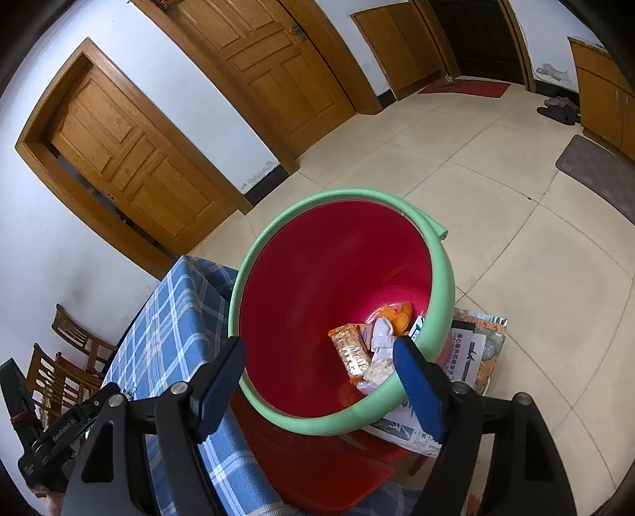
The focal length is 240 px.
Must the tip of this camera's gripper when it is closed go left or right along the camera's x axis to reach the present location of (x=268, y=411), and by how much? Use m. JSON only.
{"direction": "left", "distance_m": 0.043}

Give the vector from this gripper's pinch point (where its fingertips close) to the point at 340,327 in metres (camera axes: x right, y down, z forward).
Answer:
(0.036, 0.049, 0.269)

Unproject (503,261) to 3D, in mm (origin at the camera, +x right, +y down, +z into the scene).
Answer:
(578, -46, 603)

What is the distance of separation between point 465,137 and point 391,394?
54.99 inches

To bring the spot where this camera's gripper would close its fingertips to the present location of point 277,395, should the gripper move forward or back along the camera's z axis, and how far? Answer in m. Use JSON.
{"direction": "forward", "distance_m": 0.114}

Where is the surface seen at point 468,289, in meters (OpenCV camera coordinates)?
(0.452, 0.039, 0.634)

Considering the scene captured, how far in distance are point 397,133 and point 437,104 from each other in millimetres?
508

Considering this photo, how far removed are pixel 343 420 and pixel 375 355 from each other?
22.1cm

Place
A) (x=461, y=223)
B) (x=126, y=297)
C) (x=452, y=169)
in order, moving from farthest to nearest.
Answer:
(x=126, y=297) → (x=452, y=169) → (x=461, y=223)

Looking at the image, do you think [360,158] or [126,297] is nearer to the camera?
[360,158]

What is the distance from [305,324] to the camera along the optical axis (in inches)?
14.70

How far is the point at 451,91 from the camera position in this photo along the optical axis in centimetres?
133.1

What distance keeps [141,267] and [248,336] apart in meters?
1.860

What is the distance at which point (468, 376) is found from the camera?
0.299 metres

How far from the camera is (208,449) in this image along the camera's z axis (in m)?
0.150

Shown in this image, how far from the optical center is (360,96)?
1599mm

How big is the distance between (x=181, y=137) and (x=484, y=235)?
1.720 meters

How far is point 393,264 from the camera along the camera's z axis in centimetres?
34.4

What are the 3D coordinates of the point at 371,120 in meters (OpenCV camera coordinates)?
(0.418, -1.227, 1.604)

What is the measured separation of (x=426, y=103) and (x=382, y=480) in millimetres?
2095

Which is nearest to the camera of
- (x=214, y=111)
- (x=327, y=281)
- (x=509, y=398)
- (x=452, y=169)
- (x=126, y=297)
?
(x=327, y=281)

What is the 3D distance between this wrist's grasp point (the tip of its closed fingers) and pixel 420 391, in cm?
6.3

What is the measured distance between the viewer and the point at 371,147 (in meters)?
1.361

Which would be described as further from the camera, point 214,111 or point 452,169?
point 214,111

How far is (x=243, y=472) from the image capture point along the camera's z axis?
0.410 ft

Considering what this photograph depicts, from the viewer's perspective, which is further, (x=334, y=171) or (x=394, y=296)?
(x=334, y=171)

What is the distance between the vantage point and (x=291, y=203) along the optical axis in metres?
1.459
